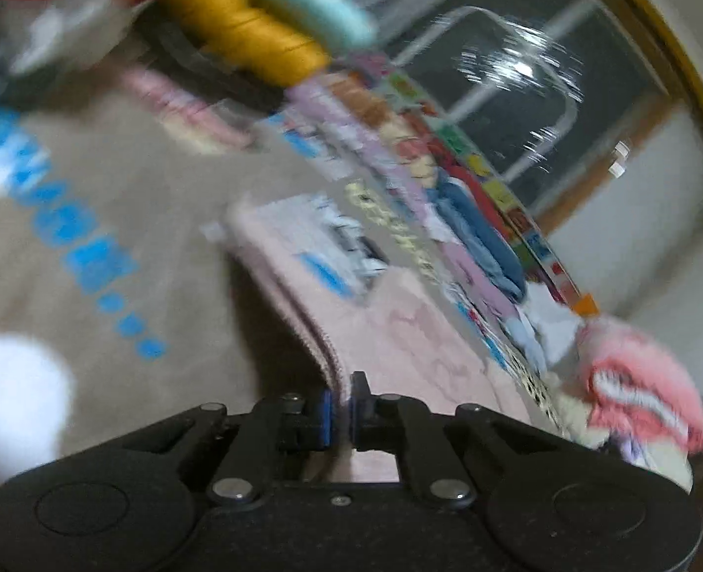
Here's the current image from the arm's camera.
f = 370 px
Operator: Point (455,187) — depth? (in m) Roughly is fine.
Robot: about 1.4 m
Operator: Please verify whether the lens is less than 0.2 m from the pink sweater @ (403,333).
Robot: nope
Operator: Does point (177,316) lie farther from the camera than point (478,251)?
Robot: nope
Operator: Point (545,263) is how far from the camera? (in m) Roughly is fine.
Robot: about 1.8 m
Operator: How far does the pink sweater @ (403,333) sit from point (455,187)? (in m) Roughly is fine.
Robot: about 1.2 m
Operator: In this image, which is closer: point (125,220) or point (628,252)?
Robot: point (125,220)
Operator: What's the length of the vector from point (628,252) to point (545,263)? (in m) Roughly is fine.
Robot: about 0.6 m
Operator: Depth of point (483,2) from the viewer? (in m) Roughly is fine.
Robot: about 1.4 m
